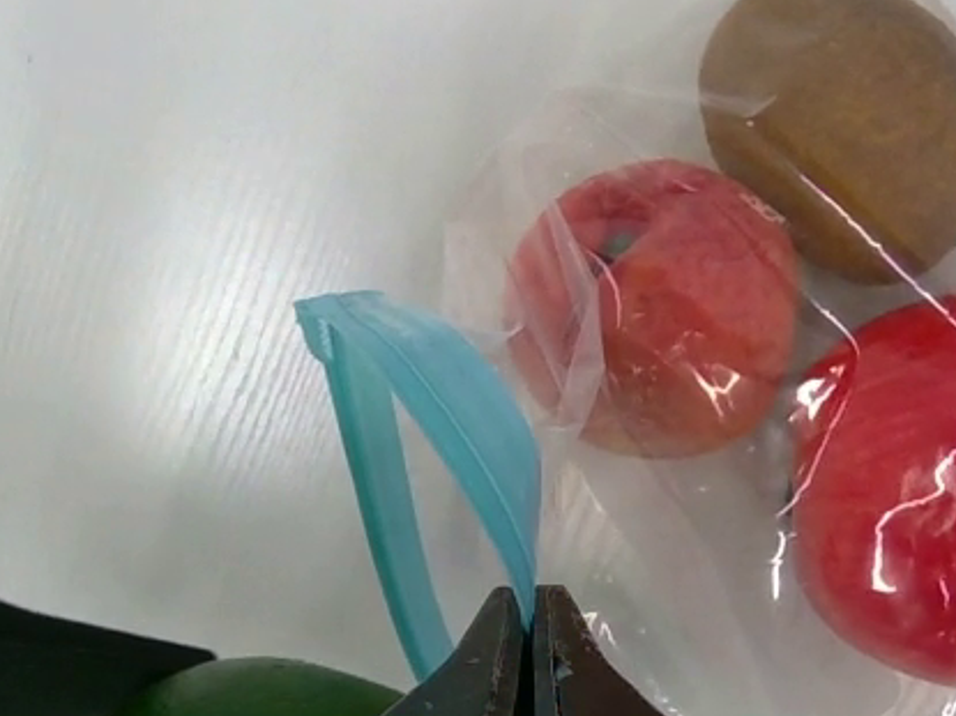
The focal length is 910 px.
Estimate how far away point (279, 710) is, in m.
0.154
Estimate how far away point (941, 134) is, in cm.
18.3
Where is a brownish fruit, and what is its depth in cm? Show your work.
Location: (853, 111)
Edges: (767, 202), (945, 29)
Size in the image = √((945 - 767)² + (202 - 29)²) = 248 px
Physical size ≈ 4.9 cm
Depth = focal length · physical size / size in the image = 910 · 4.9 / 248 = 18.0 cm
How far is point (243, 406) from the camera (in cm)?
25.8
